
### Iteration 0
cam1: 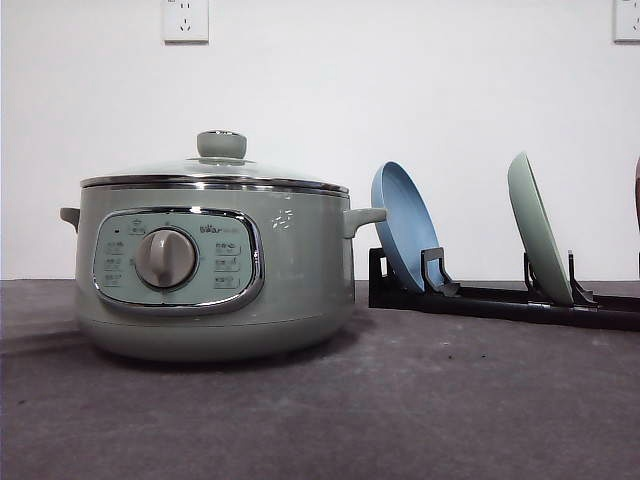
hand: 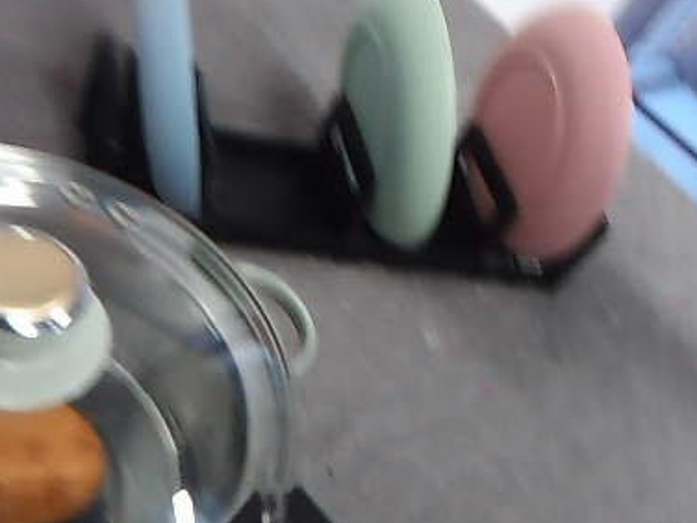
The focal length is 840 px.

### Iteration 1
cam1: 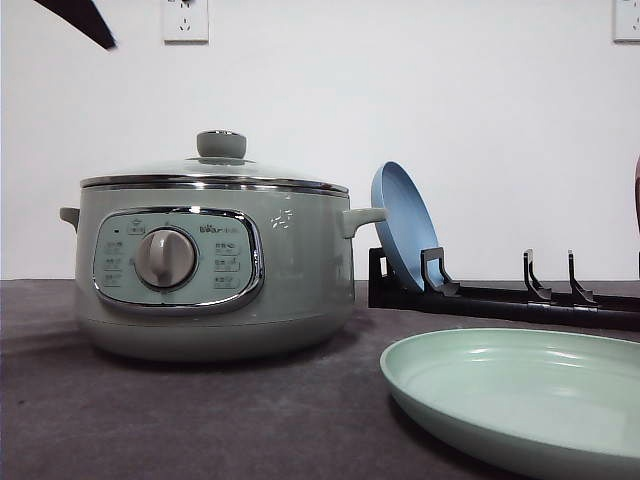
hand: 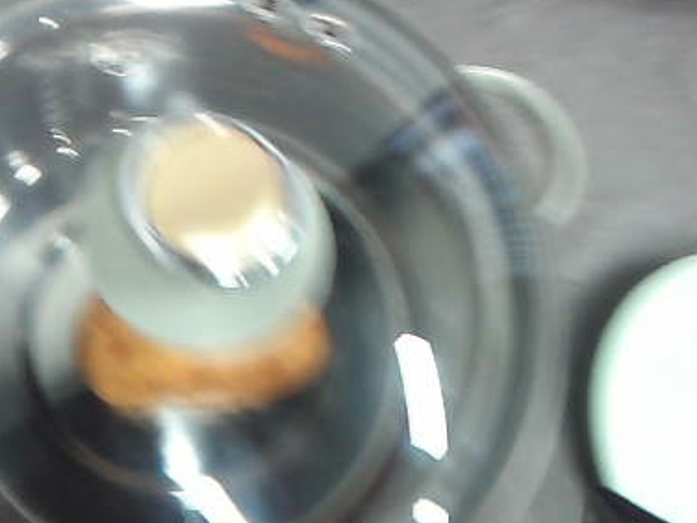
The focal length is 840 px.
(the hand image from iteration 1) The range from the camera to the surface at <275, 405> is 14 inches.
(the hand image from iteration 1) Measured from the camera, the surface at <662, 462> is 17 inches away.
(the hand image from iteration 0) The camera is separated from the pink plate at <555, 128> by 24 inches.
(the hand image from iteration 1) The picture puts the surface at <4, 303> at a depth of 13 inches.
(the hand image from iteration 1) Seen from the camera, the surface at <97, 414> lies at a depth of 13 inches.
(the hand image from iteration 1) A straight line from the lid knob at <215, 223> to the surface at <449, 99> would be 5 inches long.
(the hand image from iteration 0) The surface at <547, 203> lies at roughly 25 inches from the camera.
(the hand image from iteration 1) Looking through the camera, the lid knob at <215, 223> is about 9 inches away.
